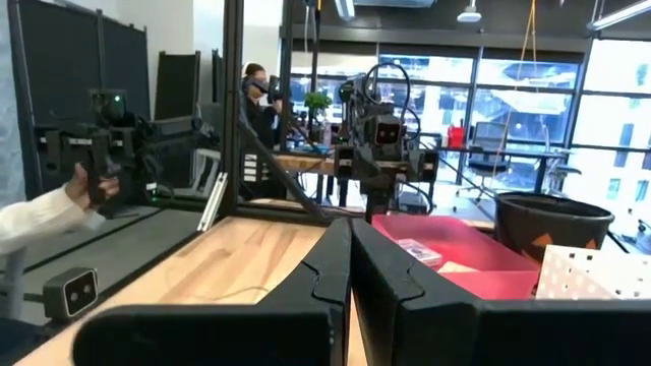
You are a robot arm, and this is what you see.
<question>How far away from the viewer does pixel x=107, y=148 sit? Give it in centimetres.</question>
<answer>About 69.4 cm.</answer>
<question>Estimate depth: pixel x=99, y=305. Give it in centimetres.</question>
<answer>About 42.2 cm.</answer>
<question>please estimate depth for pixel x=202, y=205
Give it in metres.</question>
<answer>About 0.823 m.</answer>
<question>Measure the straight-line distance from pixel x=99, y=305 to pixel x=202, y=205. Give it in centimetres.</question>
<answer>About 41.3 cm.</answer>
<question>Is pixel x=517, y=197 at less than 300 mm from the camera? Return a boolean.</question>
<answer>False</answer>
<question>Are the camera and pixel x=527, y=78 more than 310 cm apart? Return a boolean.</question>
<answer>True</answer>
